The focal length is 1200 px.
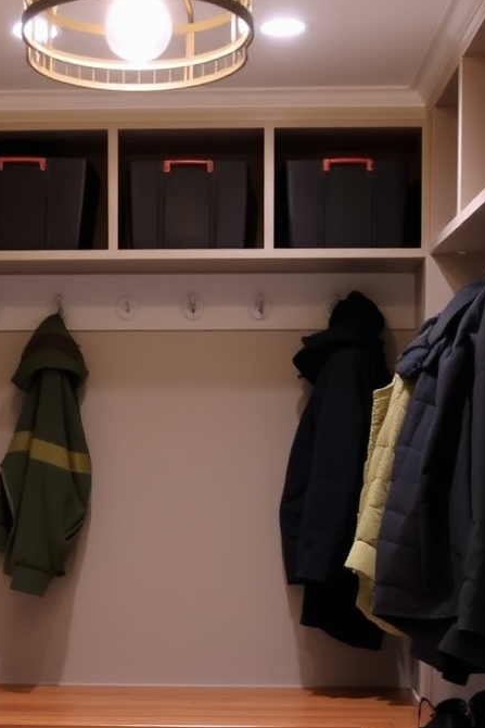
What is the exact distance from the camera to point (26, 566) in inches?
154

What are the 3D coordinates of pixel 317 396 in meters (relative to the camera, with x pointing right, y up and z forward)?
(0.25, -0.11, 4.02)

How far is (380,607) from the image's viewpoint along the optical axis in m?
2.84

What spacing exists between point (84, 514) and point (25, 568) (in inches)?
10.9

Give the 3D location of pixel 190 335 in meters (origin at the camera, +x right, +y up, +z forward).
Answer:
(-0.18, 0.10, 4.19)

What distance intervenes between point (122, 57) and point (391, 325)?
2.32 meters

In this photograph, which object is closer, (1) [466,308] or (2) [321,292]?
(1) [466,308]

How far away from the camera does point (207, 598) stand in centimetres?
415

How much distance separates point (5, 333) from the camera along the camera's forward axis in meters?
4.16

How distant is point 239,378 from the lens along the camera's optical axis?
4199mm

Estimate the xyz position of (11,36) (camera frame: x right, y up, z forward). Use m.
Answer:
(-0.63, 0.89, 3.32)

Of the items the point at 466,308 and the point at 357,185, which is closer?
the point at 466,308

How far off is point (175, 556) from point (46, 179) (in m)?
1.35

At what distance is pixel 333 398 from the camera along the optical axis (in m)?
3.95

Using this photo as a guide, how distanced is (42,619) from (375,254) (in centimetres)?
168

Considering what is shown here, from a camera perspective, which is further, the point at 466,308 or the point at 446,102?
the point at 446,102

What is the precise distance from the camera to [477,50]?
3248 millimetres

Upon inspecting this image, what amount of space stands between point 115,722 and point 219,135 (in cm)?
195

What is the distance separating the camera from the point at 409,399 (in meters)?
3.15

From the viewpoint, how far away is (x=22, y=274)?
13.6ft

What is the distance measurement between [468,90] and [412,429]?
937 mm

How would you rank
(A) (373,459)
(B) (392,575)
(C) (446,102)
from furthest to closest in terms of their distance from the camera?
(C) (446,102) > (A) (373,459) > (B) (392,575)

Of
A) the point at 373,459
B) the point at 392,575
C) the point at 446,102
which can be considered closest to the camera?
the point at 392,575
